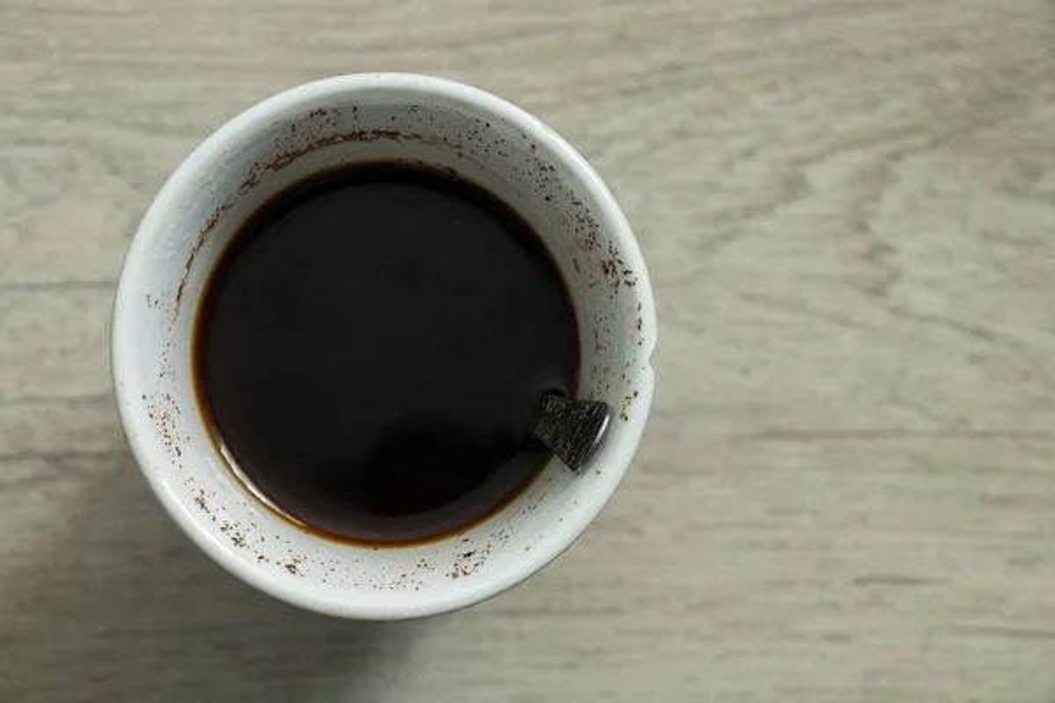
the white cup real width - 0.082m
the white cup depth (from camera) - 0.269m
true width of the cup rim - 0.079m
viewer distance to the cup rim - 0.248m
